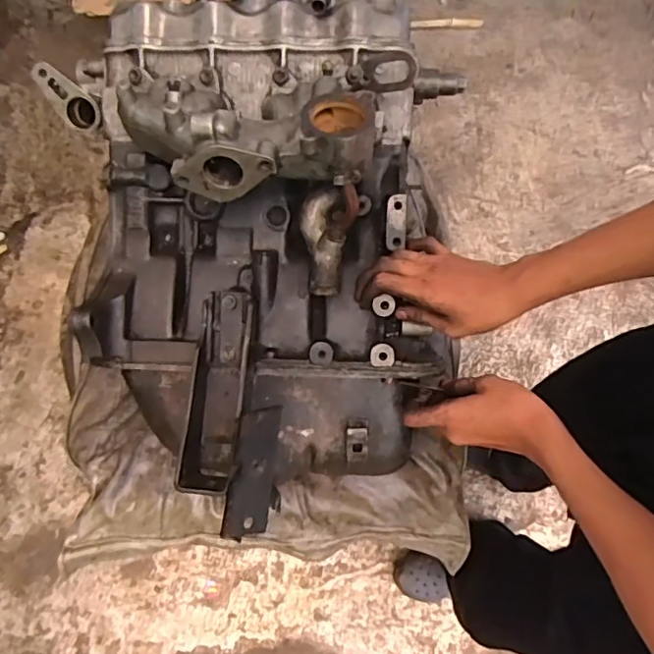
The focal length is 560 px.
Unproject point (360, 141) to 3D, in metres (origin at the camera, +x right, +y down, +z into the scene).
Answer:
(0.028, -0.152, 0.456)

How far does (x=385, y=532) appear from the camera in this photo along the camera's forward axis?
0.68 meters

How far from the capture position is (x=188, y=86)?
1.724ft

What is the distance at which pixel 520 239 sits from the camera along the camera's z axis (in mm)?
1337

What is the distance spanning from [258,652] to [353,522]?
664mm

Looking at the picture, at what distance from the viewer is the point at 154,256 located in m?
0.58

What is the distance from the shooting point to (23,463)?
4.058 feet

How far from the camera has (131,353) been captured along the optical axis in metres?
0.56

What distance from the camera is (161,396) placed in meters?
0.58

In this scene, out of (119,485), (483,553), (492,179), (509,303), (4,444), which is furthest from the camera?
(492,179)

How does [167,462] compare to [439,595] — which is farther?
[439,595]

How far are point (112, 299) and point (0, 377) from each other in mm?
909

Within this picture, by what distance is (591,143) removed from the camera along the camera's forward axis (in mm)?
1384

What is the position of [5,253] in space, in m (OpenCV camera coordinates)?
(-0.786, -0.179, 1.359)

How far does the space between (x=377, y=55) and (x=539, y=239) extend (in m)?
0.92

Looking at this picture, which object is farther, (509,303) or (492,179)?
(492,179)

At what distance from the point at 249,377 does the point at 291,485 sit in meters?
0.19

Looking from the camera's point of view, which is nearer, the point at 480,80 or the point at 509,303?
the point at 509,303

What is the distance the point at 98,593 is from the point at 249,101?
1.07 m

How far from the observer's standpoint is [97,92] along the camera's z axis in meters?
0.59

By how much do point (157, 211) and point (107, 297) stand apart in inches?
4.27

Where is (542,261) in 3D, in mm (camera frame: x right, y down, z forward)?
(181, -55, 467)

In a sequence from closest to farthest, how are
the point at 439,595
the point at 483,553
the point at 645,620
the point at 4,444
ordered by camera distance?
1. the point at 645,620
2. the point at 483,553
3. the point at 439,595
4. the point at 4,444
